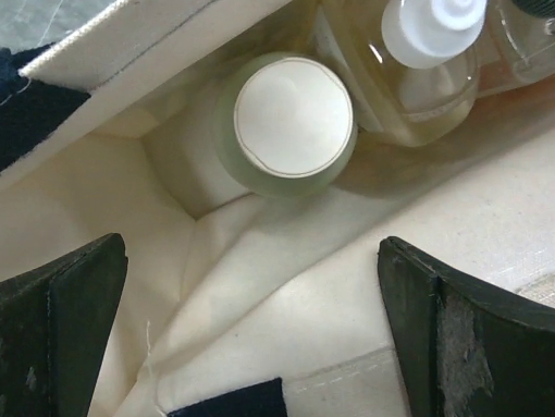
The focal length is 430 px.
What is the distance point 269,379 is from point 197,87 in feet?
0.717

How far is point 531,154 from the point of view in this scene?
16.4 centimetres

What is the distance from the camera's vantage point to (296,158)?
167 millimetres

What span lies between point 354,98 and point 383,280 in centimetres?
8.6

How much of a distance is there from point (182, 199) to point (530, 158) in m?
0.226

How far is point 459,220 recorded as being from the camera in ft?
0.498

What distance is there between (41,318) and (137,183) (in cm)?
20.6

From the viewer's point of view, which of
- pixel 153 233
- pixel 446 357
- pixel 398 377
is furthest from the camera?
pixel 153 233

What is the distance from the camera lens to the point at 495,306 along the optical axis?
87 mm

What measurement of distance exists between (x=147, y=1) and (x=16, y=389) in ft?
0.283

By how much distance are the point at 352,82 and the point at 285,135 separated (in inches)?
1.71

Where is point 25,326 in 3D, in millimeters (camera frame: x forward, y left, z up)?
(84, 50, -23)

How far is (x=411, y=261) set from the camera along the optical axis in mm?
122

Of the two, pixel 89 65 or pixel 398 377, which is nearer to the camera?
pixel 89 65

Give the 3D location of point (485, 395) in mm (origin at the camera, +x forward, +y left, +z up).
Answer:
(83, -40, -36)

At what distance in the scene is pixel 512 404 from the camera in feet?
0.246

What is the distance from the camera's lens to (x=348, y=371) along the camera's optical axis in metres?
0.132

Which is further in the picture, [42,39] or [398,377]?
[42,39]

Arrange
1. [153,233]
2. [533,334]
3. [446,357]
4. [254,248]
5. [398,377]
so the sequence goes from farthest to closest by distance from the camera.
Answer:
[153,233] → [254,248] → [398,377] → [446,357] → [533,334]

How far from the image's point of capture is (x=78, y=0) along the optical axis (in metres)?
0.299

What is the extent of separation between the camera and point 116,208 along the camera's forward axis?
10.22 inches

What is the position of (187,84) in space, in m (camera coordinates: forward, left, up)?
(0.290, 0.062, 0.086)

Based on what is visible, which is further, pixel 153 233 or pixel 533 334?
pixel 153 233
